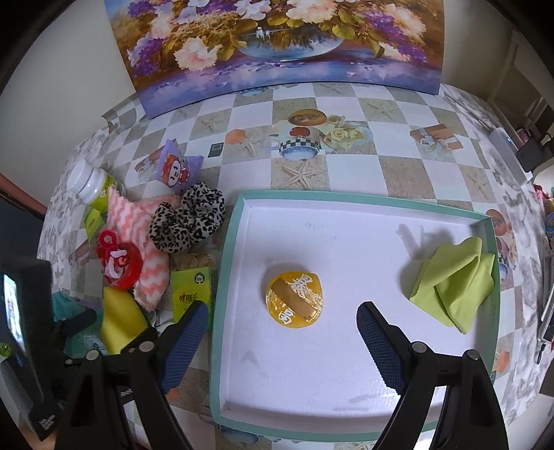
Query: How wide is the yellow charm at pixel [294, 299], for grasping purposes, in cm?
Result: Just about 4.9cm.
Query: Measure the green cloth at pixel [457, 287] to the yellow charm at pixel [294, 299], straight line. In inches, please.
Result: Estimated: 6.3in.
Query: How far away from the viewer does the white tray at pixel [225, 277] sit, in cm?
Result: The white tray at pixel [225, 277] sits about 18.7cm away.
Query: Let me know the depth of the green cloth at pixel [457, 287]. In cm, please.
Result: About 14.9cm from the camera.
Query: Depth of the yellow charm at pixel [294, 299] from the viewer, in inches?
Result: About 6.9in.
